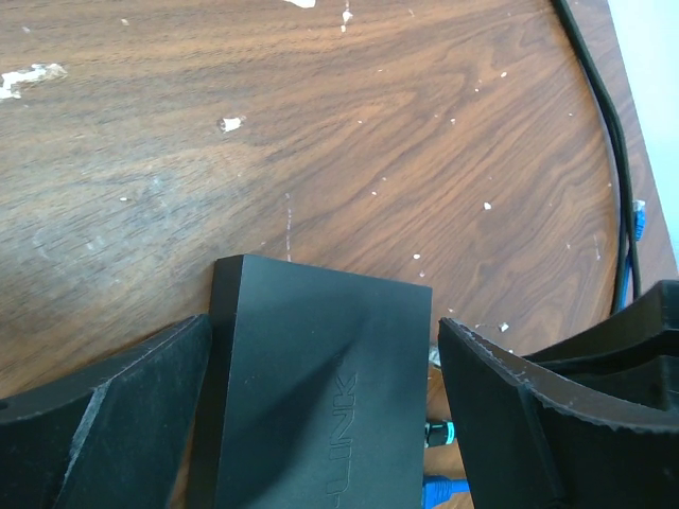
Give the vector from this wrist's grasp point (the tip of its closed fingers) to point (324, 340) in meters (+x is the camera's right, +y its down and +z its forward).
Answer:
(0.000, 0.007, 0.010)

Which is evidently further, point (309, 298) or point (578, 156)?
point (578, 156)

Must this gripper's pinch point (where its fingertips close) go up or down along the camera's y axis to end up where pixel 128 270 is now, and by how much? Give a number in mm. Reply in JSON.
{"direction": "up", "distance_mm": 20}

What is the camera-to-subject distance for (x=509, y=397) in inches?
3.39

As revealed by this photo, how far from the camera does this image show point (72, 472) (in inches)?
2.84

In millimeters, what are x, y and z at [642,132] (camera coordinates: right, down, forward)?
(371, -158, 512)

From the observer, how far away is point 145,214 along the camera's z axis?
14.7 centimetres

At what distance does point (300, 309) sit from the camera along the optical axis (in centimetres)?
15.3

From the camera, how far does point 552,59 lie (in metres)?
0.365

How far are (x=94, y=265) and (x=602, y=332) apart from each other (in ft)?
0.664

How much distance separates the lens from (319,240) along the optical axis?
7.60 inches

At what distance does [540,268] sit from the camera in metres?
0.321

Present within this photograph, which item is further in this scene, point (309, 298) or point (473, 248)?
point (473, 248)

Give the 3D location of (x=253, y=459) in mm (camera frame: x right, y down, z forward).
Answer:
(-31, 67, 136)

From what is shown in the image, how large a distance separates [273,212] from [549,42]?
1.078 ft

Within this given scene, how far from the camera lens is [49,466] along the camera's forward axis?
0.066 metres

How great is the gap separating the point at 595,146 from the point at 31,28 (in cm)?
45.0

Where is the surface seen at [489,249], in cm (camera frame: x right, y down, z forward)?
(9.7, -0.5, 27.9)

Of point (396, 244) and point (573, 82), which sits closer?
point (396, 244)

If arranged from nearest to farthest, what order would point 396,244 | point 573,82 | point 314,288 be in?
point 314,288 < point 396,244 < point 573,82

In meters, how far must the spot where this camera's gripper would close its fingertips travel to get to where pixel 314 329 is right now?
0.009

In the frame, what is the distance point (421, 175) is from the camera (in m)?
0.242

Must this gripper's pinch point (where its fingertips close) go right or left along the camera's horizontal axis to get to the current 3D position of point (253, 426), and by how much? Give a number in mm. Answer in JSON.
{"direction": "left", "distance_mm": 23}

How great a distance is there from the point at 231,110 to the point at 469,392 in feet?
0.459

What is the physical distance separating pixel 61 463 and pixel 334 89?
7.33 inches

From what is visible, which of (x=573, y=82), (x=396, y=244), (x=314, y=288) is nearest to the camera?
(x=314, y=288)

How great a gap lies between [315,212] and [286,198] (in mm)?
16
